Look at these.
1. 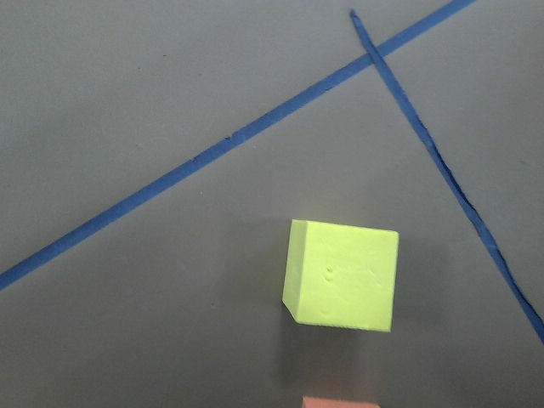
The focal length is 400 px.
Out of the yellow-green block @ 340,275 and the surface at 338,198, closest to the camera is the yellow-green block @ 340,275.
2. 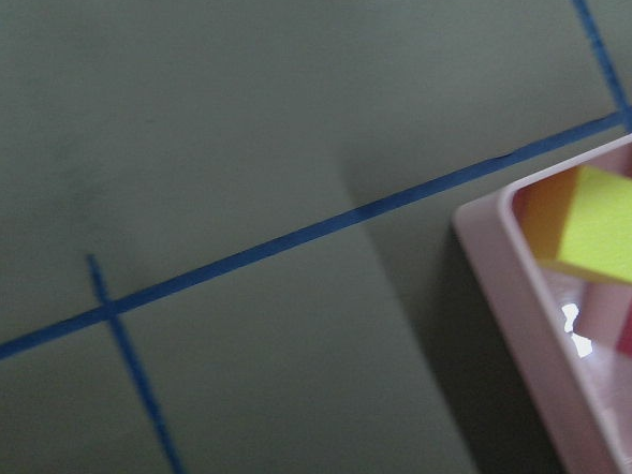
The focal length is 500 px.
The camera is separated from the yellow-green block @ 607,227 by 12.7 in.
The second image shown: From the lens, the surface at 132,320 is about 13.1 in away.
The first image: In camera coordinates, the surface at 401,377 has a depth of 12.1 in.
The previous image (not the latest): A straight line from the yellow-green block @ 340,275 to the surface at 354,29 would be 7.7 in long.
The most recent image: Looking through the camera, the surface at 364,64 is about 13.8 in away.
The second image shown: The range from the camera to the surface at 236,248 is 13.4 in.
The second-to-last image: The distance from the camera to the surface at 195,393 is 11.4 in.
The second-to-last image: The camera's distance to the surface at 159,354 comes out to 11.4 in.
